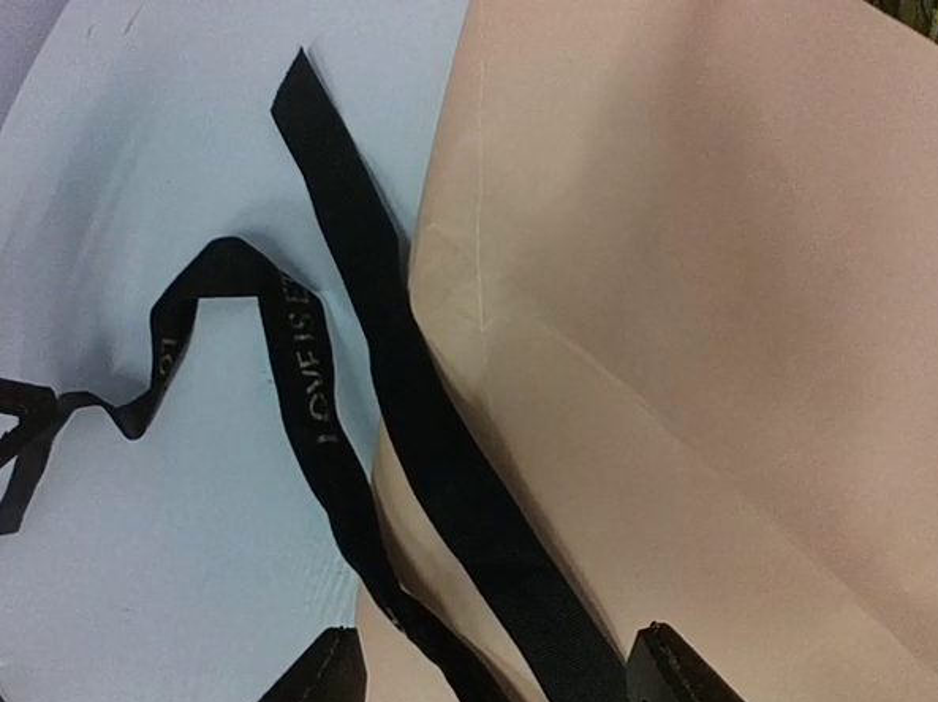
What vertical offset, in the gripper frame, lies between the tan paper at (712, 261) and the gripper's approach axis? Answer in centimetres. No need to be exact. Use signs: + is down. -5
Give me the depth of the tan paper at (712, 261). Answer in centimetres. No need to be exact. 16
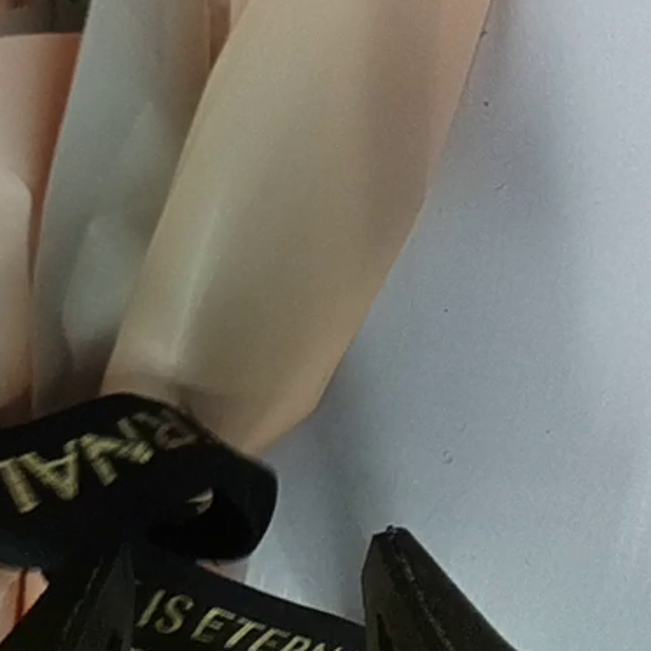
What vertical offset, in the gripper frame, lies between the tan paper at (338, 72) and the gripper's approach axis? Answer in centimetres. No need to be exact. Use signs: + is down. -7
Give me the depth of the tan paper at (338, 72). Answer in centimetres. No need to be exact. 11
